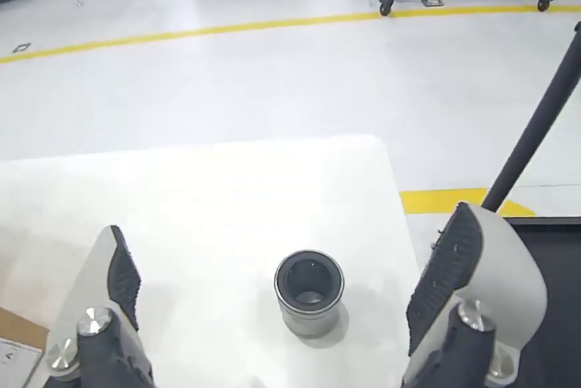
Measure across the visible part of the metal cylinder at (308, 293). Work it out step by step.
Real span ≈ 4.8 cm
Edge pixels: (276, 293), (342, 293)
Span in the image = 342 − 276 = 66 px
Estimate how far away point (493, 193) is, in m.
0.494
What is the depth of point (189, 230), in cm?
35.5
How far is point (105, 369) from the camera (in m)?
0.070
